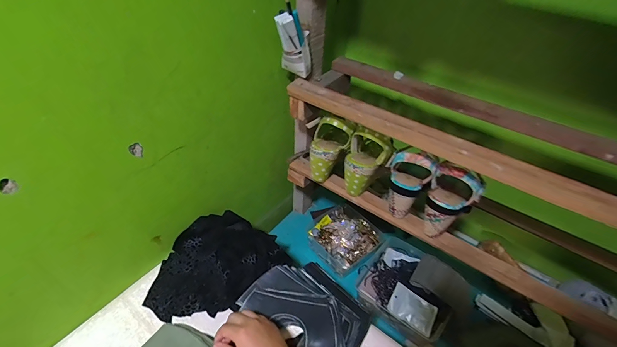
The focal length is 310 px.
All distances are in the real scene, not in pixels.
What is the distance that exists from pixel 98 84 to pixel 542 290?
0.74 metres

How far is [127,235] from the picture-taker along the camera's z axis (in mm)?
539

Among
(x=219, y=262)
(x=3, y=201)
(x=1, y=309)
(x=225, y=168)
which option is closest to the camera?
(x=3, y=201)

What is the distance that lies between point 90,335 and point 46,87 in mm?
422

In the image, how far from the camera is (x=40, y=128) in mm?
366

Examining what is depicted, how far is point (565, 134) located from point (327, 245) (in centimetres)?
52.7

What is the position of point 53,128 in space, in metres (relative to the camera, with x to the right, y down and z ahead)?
(-0.313, -0.056, 0.376)

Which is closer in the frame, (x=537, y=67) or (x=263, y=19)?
(x=263, y=19)

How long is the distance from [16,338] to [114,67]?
1.424 feet

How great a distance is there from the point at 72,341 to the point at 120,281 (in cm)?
10.8

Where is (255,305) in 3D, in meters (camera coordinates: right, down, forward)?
(-0.095, 0.237, 0.548)

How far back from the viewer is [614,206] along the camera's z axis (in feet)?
1.28

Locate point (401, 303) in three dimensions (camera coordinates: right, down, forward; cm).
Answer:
(20.0, 28.0, 66.1)

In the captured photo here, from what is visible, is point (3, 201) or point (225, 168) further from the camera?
point (225, 168)

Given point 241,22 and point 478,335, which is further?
point 478,335

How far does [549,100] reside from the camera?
63.4 cm

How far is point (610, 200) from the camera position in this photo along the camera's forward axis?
39.6 centimetres

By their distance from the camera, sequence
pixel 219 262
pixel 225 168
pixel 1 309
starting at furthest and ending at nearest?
pixel 225 168
pixel 219 262
pixel 1 309

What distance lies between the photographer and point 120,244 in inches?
21.03

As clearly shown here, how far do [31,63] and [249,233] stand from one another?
43.4cm

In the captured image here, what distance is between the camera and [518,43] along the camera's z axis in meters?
0.59

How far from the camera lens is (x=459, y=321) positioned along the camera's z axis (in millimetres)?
669

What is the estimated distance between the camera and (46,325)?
0.49m
